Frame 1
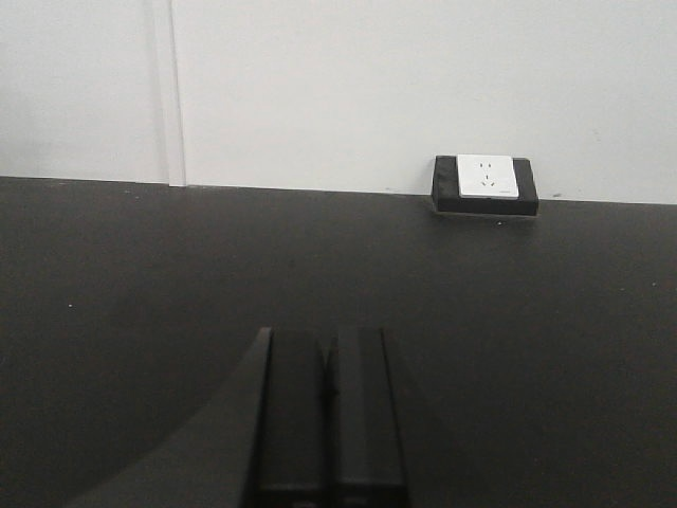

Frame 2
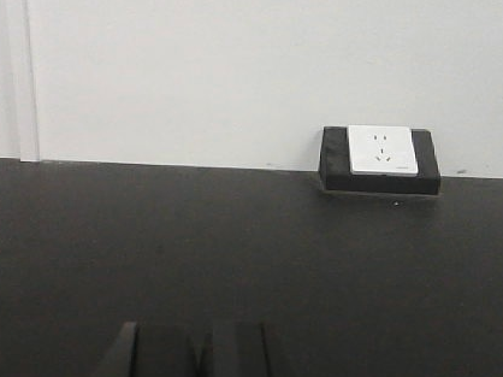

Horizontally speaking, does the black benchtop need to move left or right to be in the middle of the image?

left

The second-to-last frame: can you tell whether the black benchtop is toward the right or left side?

right

